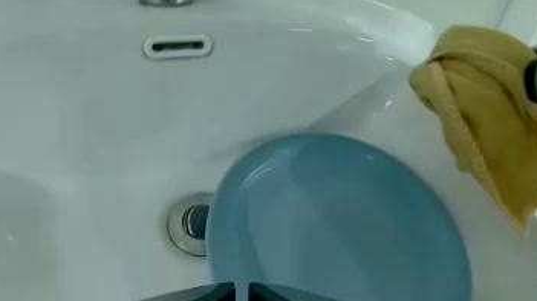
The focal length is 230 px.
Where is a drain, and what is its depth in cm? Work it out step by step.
Pixel: (188, 214)
Edge pixels: (183, 251), (191, 195)
Size in the image = sqrt((191 - 183)**2 + (251 - 195)**2) = 57 px
Physical size ~ 5.2 cm
Depth = focal length * physical size / size in the image = 230 * 5.2 / 57 = 21.0 cm
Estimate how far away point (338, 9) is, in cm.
27.6
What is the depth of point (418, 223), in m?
0.224
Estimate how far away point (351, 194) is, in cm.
23.6
